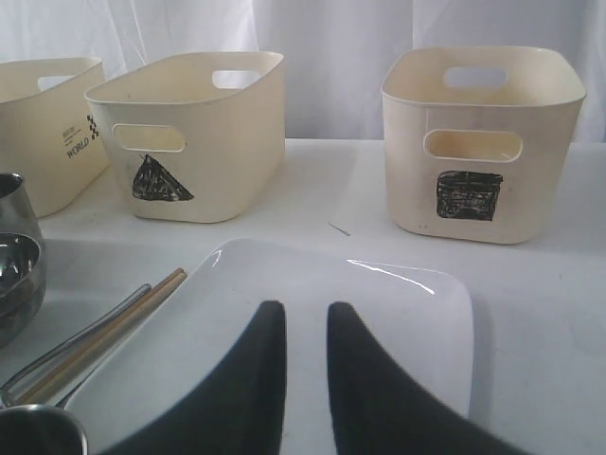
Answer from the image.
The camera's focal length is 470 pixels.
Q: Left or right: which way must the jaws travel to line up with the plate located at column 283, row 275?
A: left
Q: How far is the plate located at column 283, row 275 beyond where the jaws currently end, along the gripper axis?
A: 11.9 in
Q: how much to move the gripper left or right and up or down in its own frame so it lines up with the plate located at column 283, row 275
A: left: 0.6 in, then down: 5.7 in
